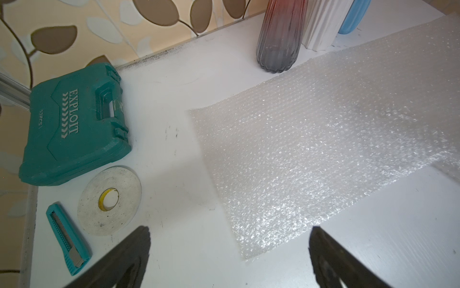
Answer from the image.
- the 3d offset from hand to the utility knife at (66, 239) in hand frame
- The fingertips will meet the utility knife at (66, 239) after a gripper-frame move of 30.1 cm left, 19.5 cm down and 12.6 cm forward.
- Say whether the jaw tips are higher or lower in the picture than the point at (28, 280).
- The jaw tips are higher in the picture.
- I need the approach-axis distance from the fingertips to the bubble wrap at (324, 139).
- Looking down the gripper's axis, the fingertips are behind the bubble wrap at (324, 139) by 23.5 cm.
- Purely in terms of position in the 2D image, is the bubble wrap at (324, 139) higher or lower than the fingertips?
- In the 2D image, the bubble wrap at (324, 139) appears higher than the fingertips.
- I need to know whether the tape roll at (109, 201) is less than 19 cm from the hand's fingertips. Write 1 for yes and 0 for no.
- 0
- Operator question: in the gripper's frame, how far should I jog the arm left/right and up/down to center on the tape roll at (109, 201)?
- The alignment correction needed for the tape roll at (109, 201) in the gripper's own frame is 23.8 cm left and 15.3 cm down.
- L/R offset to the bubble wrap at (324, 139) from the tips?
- With respect to the gripper tips, the lateral displacement of the bubble wrap at (324, 139) is 19.6 cm right.
